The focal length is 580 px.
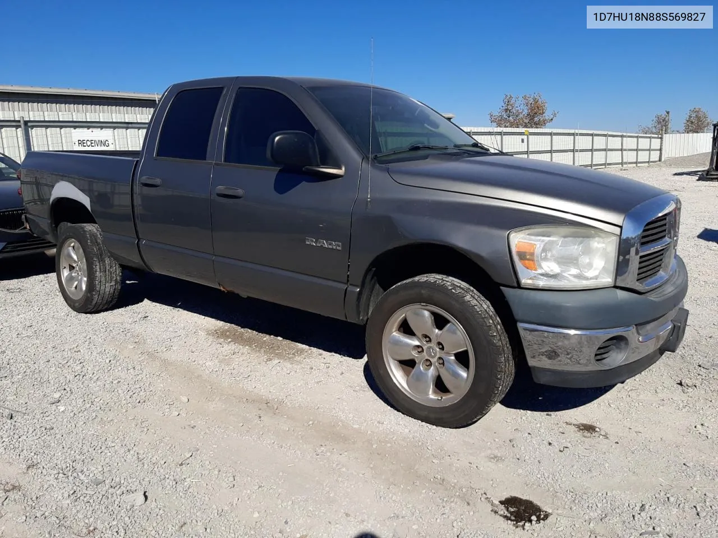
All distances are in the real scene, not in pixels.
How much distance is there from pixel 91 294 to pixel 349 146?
3079mm

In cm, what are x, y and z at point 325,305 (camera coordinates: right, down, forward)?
(-21, 23, 370)

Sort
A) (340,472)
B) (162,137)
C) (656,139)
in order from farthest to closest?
1. (656,139)
2. (162,137)
3. (340,472)

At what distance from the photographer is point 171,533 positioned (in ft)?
8.19

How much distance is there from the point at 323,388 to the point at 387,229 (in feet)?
4.09

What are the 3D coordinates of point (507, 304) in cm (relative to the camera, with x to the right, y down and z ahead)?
(79, 19, 309)

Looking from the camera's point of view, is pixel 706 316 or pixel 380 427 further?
pixel 706 316

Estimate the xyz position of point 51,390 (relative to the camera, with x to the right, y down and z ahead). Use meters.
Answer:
(-2.03, 0.81, 3.86)

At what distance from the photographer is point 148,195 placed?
4.59 metres

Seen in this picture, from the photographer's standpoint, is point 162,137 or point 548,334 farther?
point 162,137

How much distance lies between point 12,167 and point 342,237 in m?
6.16

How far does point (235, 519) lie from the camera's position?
2582 millimetres

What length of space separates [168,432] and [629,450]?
2.53 metres

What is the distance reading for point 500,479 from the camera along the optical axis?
287 centimetres

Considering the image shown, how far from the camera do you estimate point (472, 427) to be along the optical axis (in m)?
3.37

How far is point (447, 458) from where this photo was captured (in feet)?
10.0

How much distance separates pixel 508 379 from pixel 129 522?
193cm

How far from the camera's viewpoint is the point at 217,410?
360cm

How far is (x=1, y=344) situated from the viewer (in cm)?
472

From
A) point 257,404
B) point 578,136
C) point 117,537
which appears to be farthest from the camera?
point 578,136

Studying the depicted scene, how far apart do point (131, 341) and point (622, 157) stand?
31763mm

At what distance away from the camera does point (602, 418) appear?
345 centimetres
